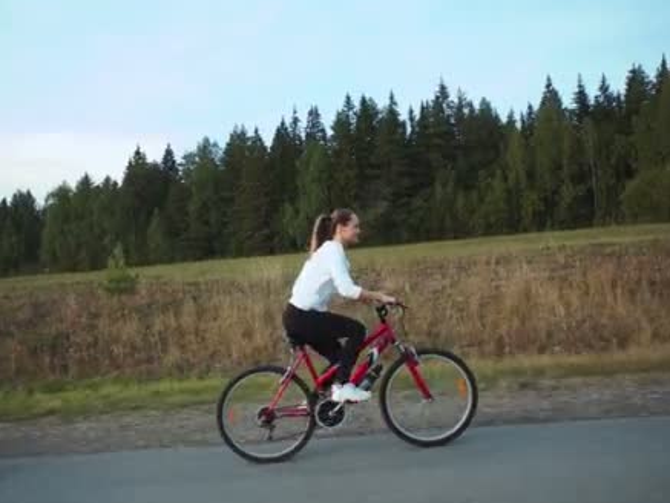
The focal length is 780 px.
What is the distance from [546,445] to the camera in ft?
19.8

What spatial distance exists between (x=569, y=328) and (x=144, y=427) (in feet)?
33.3

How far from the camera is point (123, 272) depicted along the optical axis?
2069cm

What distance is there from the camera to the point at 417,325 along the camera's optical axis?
57.4 ft

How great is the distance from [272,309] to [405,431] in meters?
11.8

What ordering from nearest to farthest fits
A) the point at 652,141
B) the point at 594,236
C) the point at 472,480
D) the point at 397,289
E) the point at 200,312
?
the point at 472,480, the point at 200,312, the point at 397,289, the point at 594,236, the point at 652,141

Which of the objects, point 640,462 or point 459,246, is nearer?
point 640,462

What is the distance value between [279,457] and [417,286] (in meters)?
15.7

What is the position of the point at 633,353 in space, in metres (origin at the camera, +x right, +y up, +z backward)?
(4.49, -1.53, -11.76)

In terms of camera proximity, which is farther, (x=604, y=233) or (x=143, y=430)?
(x=604, y=233)

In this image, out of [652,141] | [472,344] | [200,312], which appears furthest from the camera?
[652,141]

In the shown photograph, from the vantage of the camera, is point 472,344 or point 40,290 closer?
point 472,344

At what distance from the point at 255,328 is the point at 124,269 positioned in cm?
584

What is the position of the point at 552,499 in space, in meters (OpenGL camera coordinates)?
(1.32, -1.50, -4.74)

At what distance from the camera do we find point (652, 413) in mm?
7282

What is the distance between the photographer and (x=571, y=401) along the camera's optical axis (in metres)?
8.35

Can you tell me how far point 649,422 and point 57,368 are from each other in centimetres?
1331

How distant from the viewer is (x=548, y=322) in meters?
16.2

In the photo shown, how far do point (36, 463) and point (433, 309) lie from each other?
41.4 ft

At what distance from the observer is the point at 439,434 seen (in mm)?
6553

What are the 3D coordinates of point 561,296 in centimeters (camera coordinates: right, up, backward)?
(487, -97, -1679)

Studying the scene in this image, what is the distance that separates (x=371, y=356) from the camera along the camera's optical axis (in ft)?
21.8

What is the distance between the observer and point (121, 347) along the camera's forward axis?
17579mm
